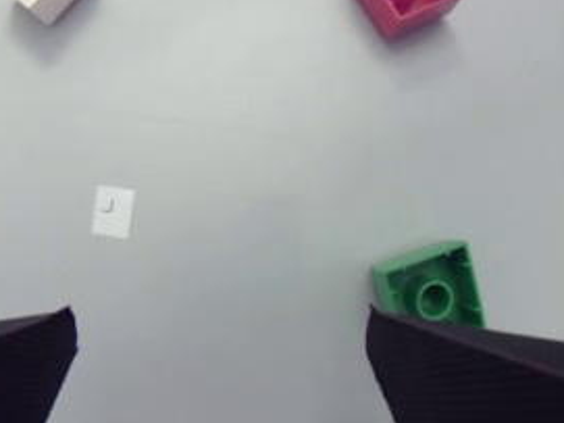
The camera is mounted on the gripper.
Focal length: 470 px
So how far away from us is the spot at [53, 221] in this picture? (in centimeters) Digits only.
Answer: 16.8
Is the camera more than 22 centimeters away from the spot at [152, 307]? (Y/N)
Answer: N
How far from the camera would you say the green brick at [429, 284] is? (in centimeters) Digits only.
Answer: 14.7
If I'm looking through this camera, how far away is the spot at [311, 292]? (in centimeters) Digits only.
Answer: 17.0
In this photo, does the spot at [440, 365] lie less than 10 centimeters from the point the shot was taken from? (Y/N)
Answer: Y
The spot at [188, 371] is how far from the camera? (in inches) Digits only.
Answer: 6.6
